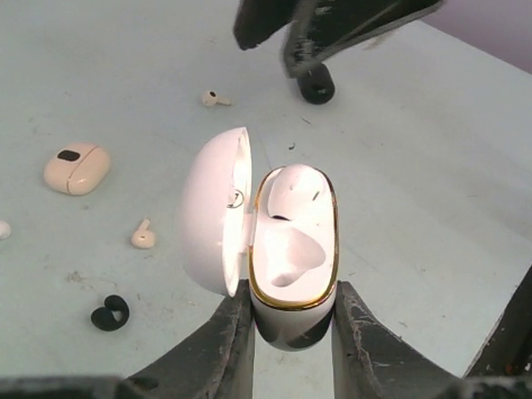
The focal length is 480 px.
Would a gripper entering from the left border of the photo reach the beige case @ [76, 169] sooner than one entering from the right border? Yes
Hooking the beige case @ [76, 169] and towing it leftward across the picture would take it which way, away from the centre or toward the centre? Away from the centre
